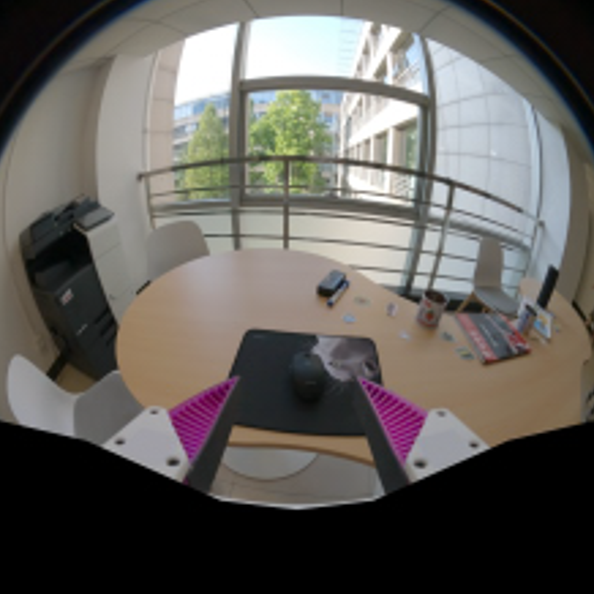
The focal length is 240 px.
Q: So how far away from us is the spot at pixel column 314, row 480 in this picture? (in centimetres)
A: Somewhere near 85.1 cm.
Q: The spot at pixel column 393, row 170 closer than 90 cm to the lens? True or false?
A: false
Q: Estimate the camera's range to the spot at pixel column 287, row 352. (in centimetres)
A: About 50.1 cm from the camera.
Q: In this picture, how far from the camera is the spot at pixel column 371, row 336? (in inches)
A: The depth is 21.7 in.
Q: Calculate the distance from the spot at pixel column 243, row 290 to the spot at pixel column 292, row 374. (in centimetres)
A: Just about 37.7 cm.
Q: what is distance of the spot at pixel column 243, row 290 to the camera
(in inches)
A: Approximately 28.2 in.
